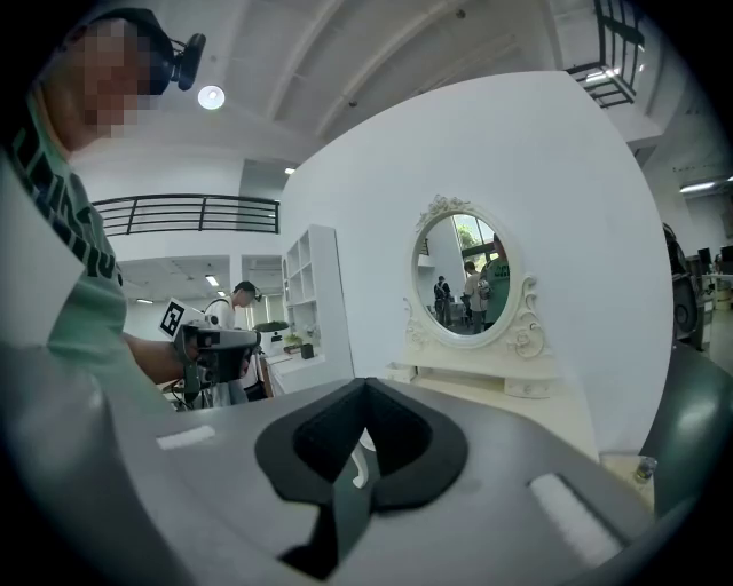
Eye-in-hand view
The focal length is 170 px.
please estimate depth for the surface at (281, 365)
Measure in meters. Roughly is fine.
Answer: 1.21 m
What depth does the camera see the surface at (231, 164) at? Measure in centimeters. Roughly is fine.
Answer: 295 cm
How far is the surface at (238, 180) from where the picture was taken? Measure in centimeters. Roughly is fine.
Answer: 304 cm
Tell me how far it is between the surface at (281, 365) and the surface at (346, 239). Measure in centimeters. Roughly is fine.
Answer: 112 cm
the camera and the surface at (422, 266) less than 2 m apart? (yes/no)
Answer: yes
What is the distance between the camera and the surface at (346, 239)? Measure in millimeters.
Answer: 1338 mm
